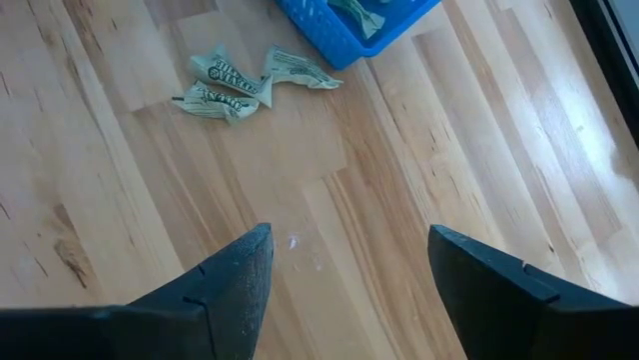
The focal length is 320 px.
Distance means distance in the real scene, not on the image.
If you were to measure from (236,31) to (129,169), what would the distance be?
117 mm

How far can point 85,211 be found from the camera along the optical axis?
0.189 m

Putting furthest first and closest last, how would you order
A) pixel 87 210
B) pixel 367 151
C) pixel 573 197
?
pixel 573 197, pixel 367 151, pixel 87 210

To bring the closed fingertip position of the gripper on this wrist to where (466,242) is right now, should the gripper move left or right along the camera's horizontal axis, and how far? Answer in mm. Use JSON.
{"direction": "right", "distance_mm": 29}

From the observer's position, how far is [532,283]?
0.217ft

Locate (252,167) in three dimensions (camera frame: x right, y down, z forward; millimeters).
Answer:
(-49, -9, 217)

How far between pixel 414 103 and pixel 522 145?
0.349 ft

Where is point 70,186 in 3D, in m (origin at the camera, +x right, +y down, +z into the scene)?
(-0.150, 0.003, 0.188)

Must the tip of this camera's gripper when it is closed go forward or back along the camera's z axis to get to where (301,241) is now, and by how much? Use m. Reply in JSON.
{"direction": "forward", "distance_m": 0.110}

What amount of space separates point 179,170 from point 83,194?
5.5 centimetres

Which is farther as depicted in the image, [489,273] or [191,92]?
[191,92]

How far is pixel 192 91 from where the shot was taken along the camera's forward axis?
20.4 cm

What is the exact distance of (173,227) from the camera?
7.88 inches

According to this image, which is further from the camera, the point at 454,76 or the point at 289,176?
the point at 454,76

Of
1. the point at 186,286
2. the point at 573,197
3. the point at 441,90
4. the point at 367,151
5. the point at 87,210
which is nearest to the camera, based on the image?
the point at 186,286

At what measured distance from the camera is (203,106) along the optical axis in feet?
0.688

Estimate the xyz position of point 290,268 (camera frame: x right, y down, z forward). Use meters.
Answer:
(-0.023, 0.058, 0.215)

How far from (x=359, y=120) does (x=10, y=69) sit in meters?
0.218

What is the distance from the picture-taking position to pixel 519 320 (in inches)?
2.53

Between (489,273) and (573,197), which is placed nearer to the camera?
(489,273)

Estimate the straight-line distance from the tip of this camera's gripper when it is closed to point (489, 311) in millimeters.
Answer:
46

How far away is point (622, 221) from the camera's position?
11.71 inches

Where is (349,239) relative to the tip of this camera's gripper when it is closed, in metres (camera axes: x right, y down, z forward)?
(0.007, 0.023, 0.119)

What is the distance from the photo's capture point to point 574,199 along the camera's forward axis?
11.25 inches

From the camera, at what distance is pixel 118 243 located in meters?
0.191
